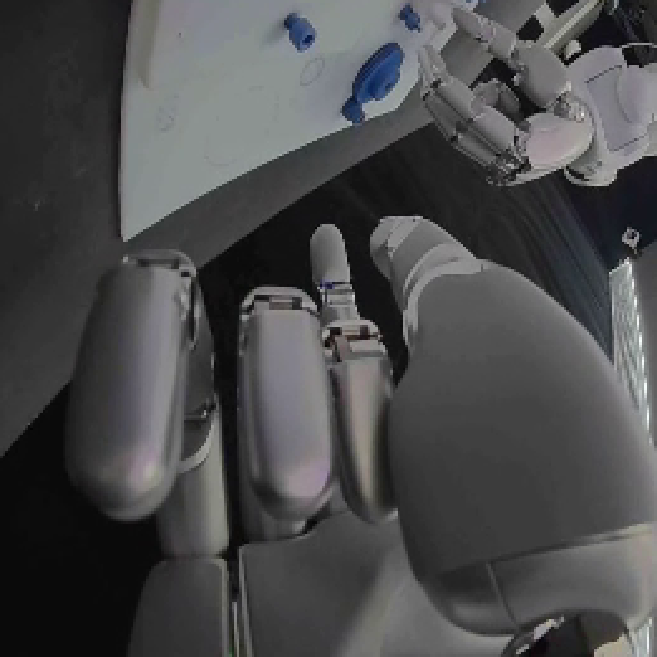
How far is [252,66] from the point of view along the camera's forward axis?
6.89 inches

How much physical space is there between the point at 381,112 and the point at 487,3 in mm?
193

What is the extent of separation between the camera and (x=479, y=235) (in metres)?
1.291

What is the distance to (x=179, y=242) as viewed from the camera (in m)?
0.284

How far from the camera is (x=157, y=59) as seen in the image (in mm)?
110

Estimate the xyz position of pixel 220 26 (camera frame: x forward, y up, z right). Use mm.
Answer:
(120, 99, -51)

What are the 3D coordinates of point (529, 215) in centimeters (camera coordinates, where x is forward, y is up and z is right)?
(170.5, 53.8, 116.9)

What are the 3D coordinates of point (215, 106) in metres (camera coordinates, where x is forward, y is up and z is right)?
(0.180, 0.100, -0.070)

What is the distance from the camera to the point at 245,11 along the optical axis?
12.2cm

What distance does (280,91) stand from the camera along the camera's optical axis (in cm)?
21.6

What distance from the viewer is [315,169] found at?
0.418 metres

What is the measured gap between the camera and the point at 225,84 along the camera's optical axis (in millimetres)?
170

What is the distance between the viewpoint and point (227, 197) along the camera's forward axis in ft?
0.960
